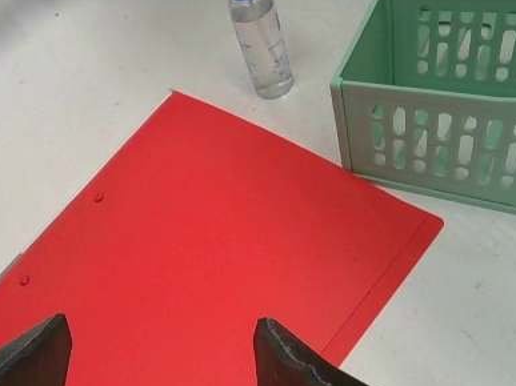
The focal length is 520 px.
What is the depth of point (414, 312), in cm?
30.5
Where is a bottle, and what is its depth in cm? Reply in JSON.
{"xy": [255, 19], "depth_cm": 36.1}
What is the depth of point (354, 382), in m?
0.098
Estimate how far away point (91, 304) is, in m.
0.375
